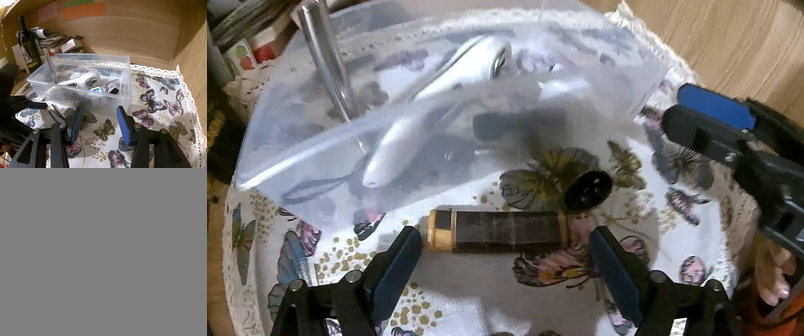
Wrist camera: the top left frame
Between the spot at pixel (99,52) and the metal rod located at (50,69), what's closest to the camera?
the metal rod located at (50,69)
How far is the metal rod located at (50,69) away from the dark wine bottle located at (28,47)?
about 18.8 cm
Between the dark wine bottle located at (28,47) and the spot at pixel (85,18), which is nearer the lens?
the dark wine bottle located at (28,47)
